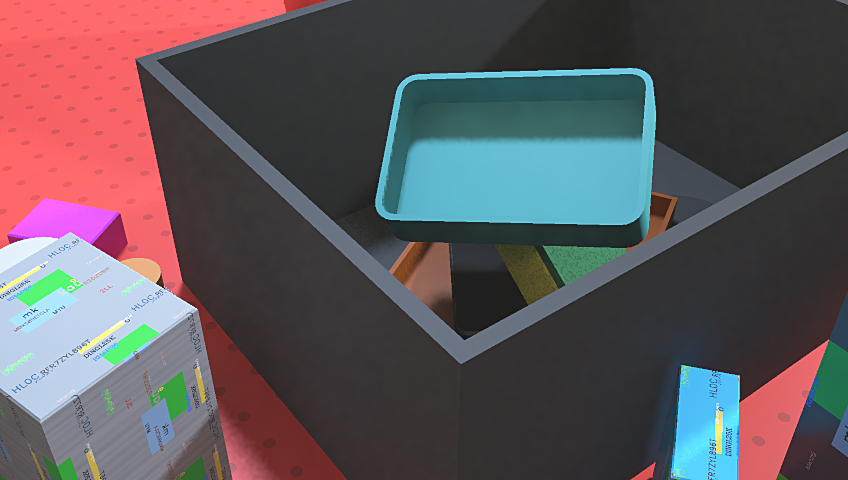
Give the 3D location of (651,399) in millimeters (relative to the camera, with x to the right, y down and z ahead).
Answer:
(116, 81, 481)

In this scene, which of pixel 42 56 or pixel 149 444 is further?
pixel 42 56

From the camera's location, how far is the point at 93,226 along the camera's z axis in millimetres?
647

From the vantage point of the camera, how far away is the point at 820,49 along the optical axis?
0.63 m

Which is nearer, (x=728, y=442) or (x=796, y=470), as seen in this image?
(x=728, y=442)

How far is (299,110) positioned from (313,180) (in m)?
0.06

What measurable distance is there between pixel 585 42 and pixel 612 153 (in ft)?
0.88

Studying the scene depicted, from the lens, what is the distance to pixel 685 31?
2.340 feet

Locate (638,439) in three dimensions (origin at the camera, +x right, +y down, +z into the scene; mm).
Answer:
(113, 105, 498)

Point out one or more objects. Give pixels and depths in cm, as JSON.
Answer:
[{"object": "tray", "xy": [521, 158], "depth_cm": 54.1}]

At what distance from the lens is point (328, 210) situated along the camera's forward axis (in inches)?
27.04

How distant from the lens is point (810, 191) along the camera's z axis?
469 millimetres

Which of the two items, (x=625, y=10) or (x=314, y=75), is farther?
(x=625, y=10)

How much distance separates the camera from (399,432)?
1.414 ft

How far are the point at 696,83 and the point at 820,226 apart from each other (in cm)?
25.0

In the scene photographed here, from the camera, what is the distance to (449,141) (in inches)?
22.03

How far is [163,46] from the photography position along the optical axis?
0.92 metres

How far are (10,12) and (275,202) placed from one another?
0.67 m
